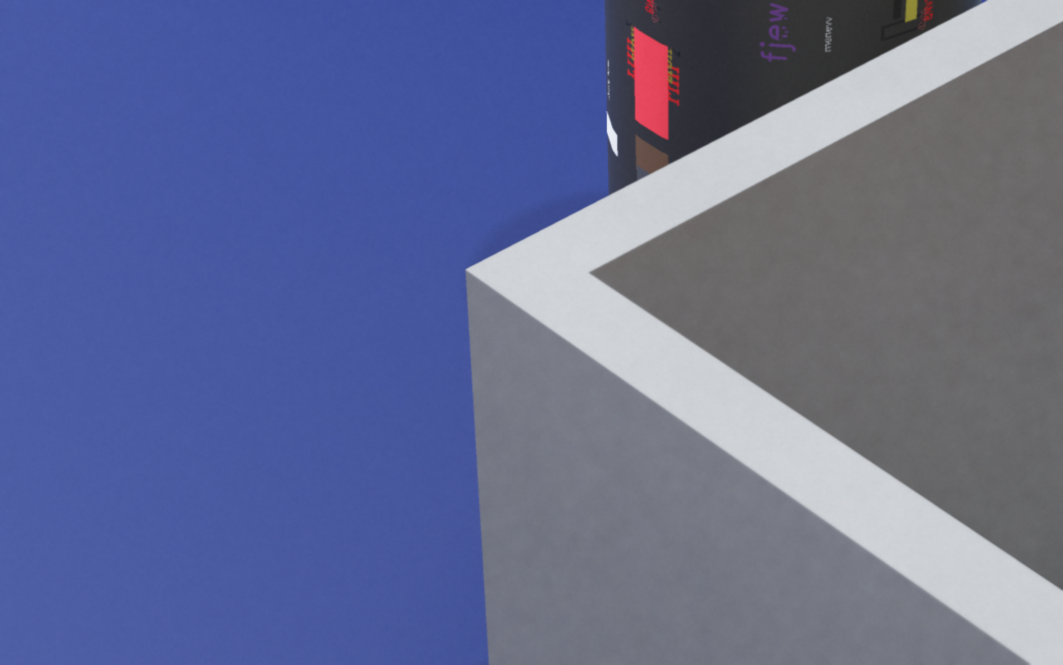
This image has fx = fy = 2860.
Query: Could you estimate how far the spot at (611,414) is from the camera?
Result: roughly 34.6 cm
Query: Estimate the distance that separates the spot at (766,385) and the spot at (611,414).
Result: roughly 5.4 cm
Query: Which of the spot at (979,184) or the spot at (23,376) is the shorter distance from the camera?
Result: the spot at (979,184)
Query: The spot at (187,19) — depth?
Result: roughly 64.0 cm
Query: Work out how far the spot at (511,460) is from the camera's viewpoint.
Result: roughly 37.0 cm
